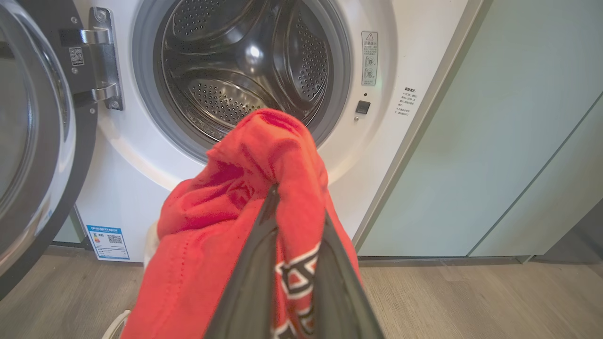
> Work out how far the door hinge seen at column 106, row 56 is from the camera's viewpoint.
about 31.9cm
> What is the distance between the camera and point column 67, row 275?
about 50.6cm
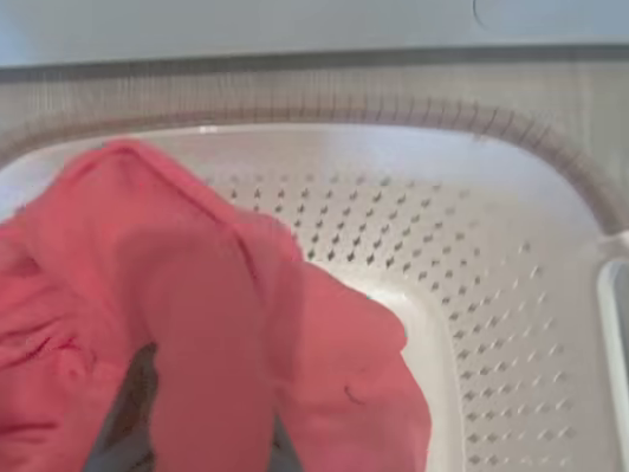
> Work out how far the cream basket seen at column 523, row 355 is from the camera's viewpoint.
about 30.5cm
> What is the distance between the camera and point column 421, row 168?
about 28.8cm
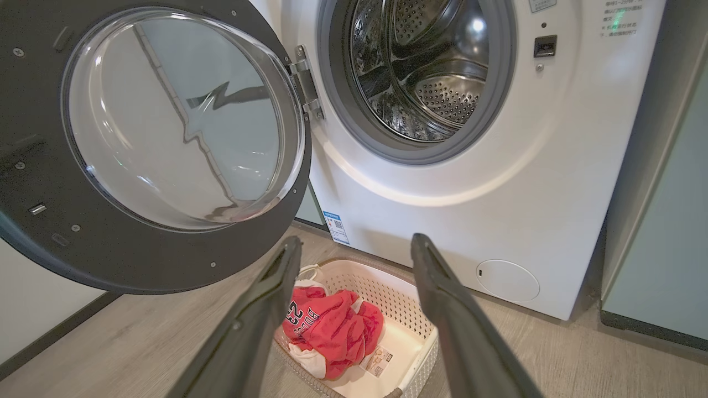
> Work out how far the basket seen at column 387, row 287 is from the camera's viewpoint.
about 54.6cm
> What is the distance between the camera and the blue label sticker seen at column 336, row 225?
about 78.1cm
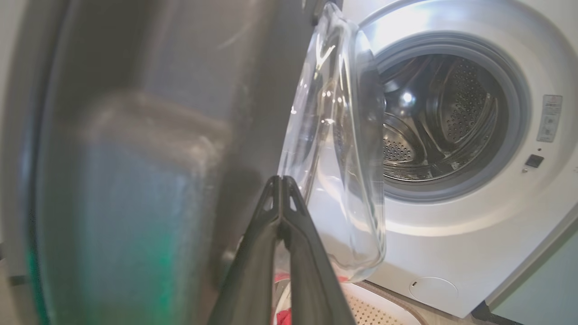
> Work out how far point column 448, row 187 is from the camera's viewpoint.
about 46.2cm
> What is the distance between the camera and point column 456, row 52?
about 36.5cm
